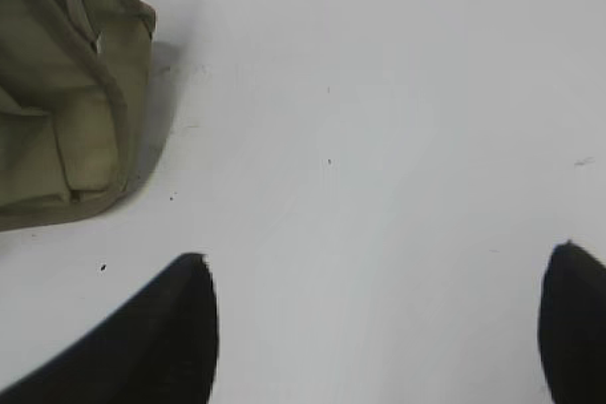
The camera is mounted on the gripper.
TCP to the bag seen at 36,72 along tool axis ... 23.0 cm
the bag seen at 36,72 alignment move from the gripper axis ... left: 17.0 cm and down: 2.1 cm
